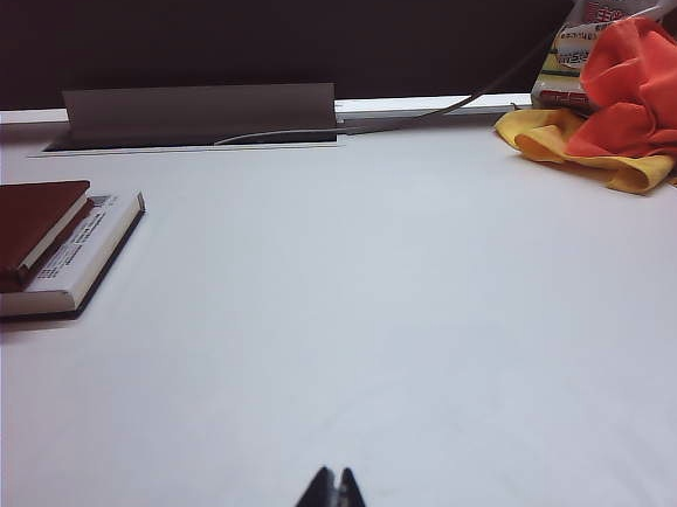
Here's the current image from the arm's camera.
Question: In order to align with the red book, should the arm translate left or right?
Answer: Left

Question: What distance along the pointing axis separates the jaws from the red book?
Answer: Roughly 30.1 cm

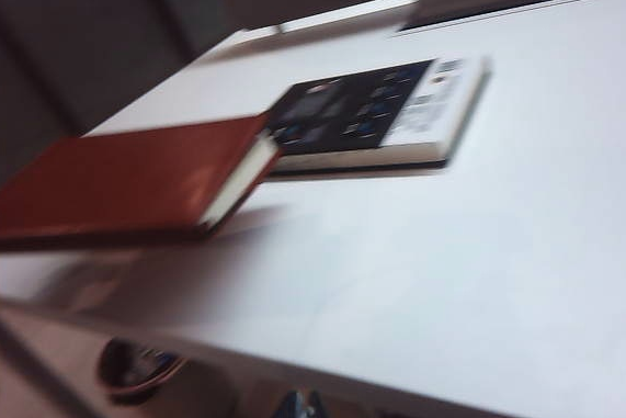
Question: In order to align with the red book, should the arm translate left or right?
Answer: Left

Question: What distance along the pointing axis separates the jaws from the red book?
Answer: Roughly 23.6 cm

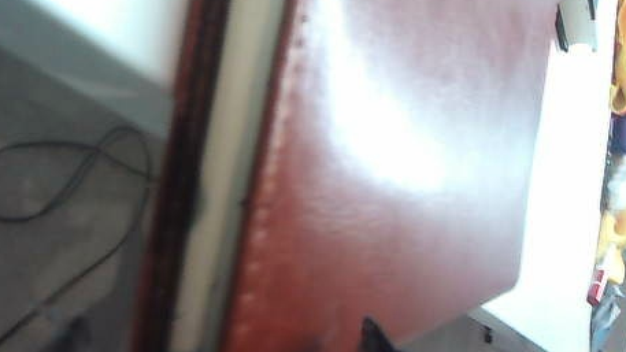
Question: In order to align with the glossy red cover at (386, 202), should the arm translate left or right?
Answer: Right

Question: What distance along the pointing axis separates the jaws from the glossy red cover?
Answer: Roughly 3.6 cm

